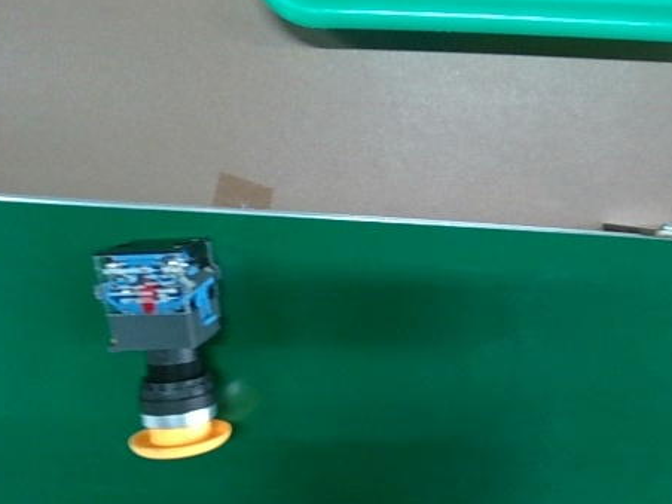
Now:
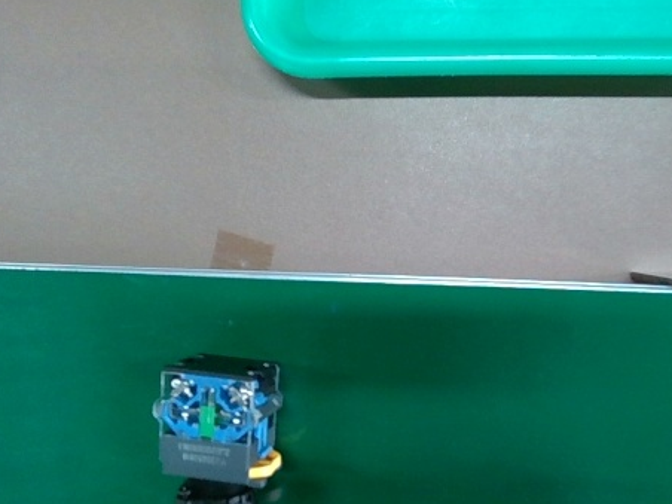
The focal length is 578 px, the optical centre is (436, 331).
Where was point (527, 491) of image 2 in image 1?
[506, 413]
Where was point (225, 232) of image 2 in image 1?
[226, 174]
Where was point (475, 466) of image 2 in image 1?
[461, 390]
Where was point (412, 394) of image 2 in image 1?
[407, 325]
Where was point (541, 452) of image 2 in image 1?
[520, 378]
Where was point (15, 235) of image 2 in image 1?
[17, 171]
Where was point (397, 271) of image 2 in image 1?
[389, 216]
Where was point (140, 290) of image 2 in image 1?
[155, 223]
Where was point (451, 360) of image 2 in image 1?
[442, 294]
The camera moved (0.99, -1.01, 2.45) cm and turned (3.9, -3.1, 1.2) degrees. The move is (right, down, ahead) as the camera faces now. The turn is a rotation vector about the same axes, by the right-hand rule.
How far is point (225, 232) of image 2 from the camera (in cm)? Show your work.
Same point in image 1: (226, 174)
Lens distortion: small
Corrected for the turn = (226, 174) rotated by (-3.9, 3.1, -1.2) degrees = (261, 222)
Parallax in x = 261 - 225 = 36 px
Pixels from centre = 261 - 436 = -175 px
Depth = (focal length × move right - pixels from centre × move ahead) / parallax = (578 × 0.99 - (-175) × 2.45) / 36 = (572.22 - (-428.75)) / 36 = 1000.97 / 36 = 27.8 cm
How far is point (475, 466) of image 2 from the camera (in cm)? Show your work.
Same point in image 1: (461, 390)
Lens distortion: small
Corrected for the turn = (461, 390) rotated by (-3.9, 3.1, -1.2) degrees = (494, 430)
Parallax in y = 430 - 466 = -36 px
Pixels from centre = 430 - 331 = 99 px
Depth = (focal length × move down - pixels from centre × move ahead) / parallax = (578 × (-1.01) - 99 × 2.45) / (-36) = (-583.78 - 242.55) / (-36) = -826.33 / (-36) = 23.0 cm
